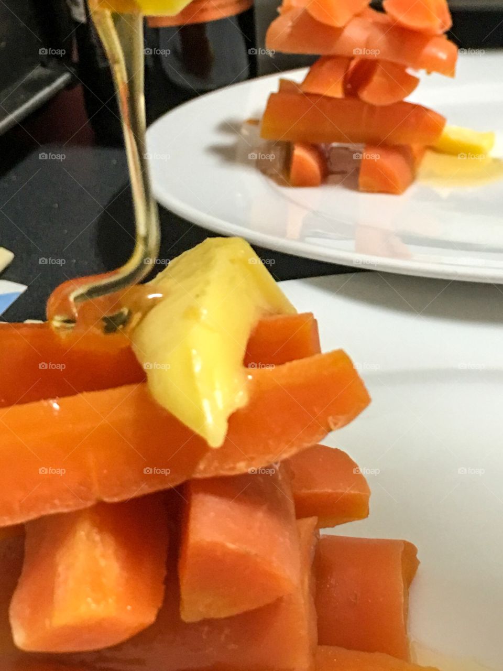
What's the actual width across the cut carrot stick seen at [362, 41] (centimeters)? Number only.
1.4
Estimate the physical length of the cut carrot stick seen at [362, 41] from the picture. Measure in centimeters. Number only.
7.2
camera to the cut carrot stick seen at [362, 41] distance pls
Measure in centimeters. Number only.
37.6
